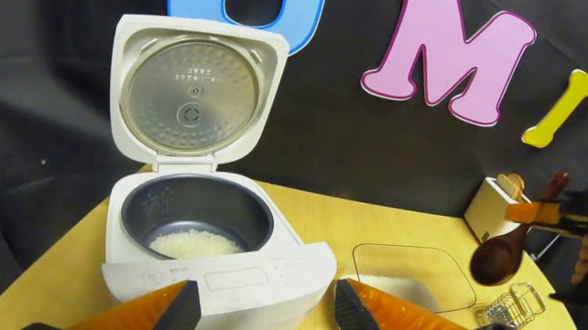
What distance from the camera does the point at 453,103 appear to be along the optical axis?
55.7 cm

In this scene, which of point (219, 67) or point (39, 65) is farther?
point (39, 65)

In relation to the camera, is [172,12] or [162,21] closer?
[162,21]

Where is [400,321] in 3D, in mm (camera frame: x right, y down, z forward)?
(46, 73, 100)

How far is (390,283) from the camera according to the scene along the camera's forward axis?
489mm

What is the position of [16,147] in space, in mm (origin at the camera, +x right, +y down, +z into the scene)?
(-686, -42, 484)

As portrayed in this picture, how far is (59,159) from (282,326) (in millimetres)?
720

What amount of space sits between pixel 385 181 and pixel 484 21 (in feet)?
1.614

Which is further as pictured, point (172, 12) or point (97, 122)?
point (97, 122)

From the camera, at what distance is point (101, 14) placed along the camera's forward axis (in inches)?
17.24

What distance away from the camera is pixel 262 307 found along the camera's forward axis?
0.714ft

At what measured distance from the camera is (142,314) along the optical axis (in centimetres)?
9.9

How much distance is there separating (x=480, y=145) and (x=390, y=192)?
276mm

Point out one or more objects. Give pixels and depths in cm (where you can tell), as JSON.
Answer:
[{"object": "white rice cooker", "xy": [216, 275], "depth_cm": 22.9}, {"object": "clear ribbed chopstick holder", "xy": [513, 305]}, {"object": "wooden spoon", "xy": [500, 256]}, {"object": "white toaster", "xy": [491, 207], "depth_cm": 68.4}, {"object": "clear shallow container", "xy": [412, 271]}]

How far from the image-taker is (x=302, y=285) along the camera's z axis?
0.246 metres

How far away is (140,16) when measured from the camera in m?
0.287

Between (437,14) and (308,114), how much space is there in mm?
357

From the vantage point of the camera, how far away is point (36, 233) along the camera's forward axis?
22.07 inches
